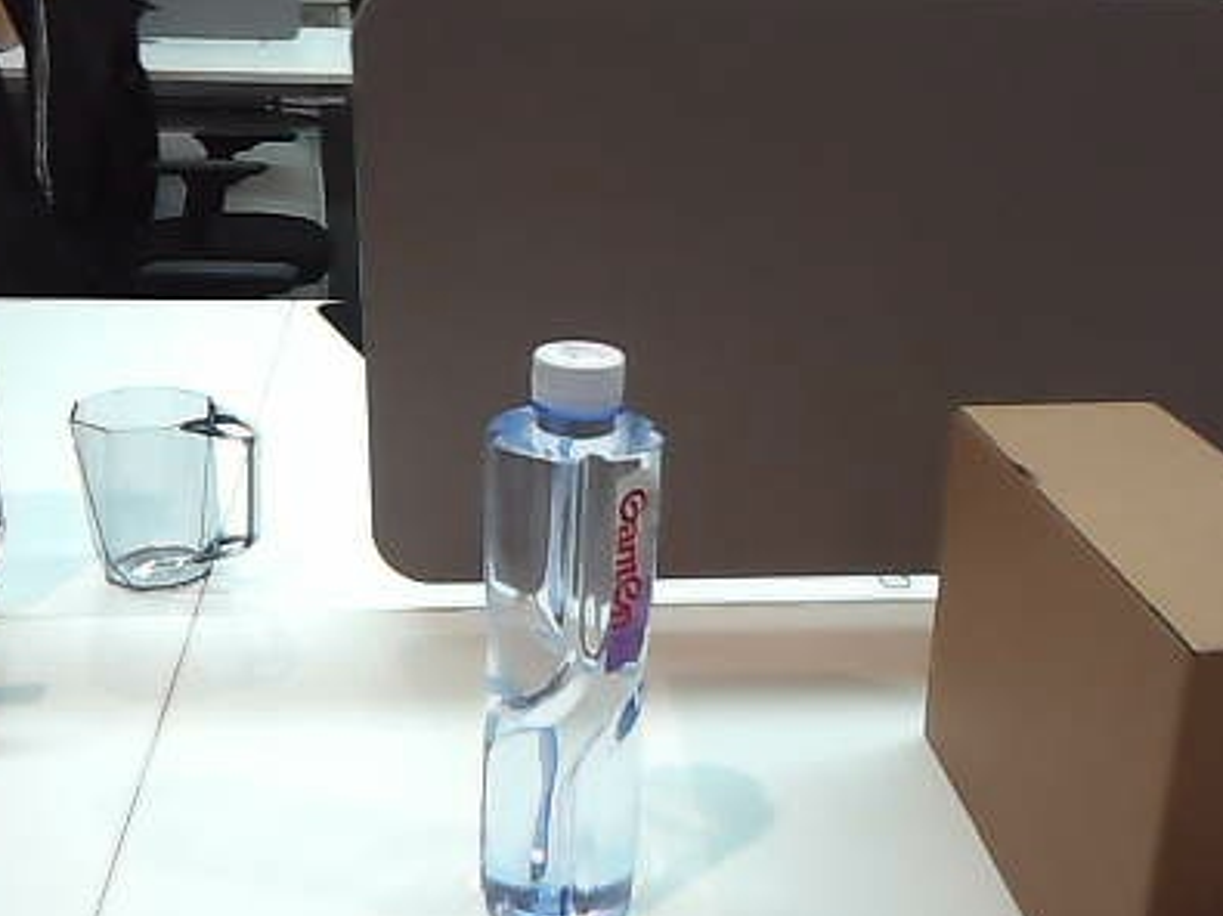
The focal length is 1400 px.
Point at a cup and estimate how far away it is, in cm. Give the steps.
Pixel: (162, 459)
Edges: (153, 388), (194, 579)
Apparent span = sqrt((194 - 153)^2 + (579 - 388)^2) = 195 px
Real span ≈ 11.6 cm
Depth = focal length * real span / apparent span = 1400 * 11.6 / 195 = 83.3 cm
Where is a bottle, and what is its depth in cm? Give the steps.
Pixel: (568, 459)
Edges: (486, 638), (644, 639)
Apparent span = sqrt((644 - 486)^2 + (639 - 638)^2) = 158 px
Real span ≈ 5.8 cm
Depth = focal length * real span / apparent span = 1400 * 5.8 / 158 = 51.4 cm
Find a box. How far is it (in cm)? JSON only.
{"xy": [1187, 722], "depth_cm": 43.5}
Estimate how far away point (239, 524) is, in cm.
85.9
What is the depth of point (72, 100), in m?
2.823
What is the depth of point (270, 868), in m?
0.592
